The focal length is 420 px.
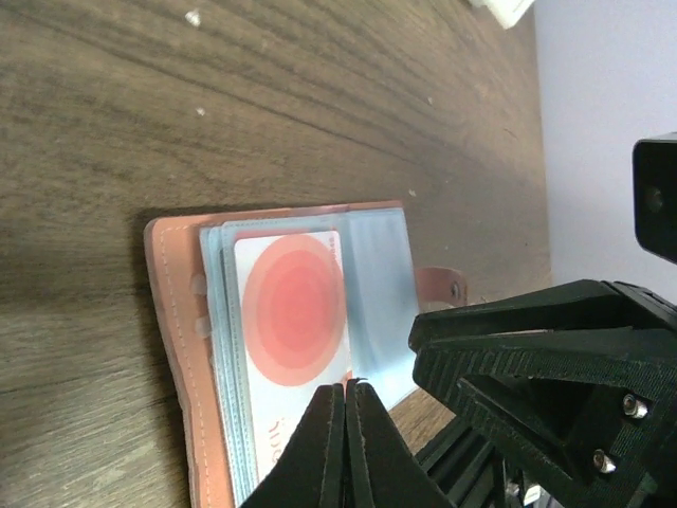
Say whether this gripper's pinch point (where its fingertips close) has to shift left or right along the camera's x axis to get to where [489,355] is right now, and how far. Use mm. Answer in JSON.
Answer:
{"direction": "right", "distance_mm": 46}

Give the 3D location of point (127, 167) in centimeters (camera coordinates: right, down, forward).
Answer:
(-5.9, -2.5, 11.4)

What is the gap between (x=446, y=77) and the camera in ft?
1.05

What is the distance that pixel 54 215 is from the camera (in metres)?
0.10

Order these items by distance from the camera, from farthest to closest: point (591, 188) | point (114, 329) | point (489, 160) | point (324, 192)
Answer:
point (591, 188) → point (489, 160) → point (324, 192) → point (114, 329)

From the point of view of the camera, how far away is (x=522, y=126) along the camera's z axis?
0.53 meters

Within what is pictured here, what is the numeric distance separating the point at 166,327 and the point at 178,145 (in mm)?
55

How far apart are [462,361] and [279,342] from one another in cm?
6.2

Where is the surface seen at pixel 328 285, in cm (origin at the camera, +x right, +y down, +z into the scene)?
(-0.6, 1.1, 16.5)

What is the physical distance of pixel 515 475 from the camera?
14.71 inches

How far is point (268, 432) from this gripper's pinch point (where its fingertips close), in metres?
0.05

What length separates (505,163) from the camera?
0.45 metres

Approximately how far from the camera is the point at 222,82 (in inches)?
5.60

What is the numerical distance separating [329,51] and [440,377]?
0.15 metres

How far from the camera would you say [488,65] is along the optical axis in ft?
1.37

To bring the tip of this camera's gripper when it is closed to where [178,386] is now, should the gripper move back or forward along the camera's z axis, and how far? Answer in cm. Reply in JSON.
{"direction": "forward", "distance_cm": 2.2}

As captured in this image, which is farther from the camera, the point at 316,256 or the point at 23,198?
the point at 316,256

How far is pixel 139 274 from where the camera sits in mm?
115

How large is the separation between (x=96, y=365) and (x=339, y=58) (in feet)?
0.55

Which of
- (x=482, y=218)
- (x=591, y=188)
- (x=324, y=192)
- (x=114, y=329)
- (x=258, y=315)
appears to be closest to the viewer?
(x=114, y=329)

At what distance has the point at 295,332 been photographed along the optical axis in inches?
5.87

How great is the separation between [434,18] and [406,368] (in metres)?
0.26

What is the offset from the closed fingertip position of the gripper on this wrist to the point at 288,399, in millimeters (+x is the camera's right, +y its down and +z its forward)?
(-20, 15, 50)

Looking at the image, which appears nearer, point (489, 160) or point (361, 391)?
point (361, 391)

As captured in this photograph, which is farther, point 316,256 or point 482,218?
point 482,218

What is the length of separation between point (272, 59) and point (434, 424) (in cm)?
23.2

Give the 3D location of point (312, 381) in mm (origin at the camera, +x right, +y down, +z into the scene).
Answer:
(-11, 47, 156)
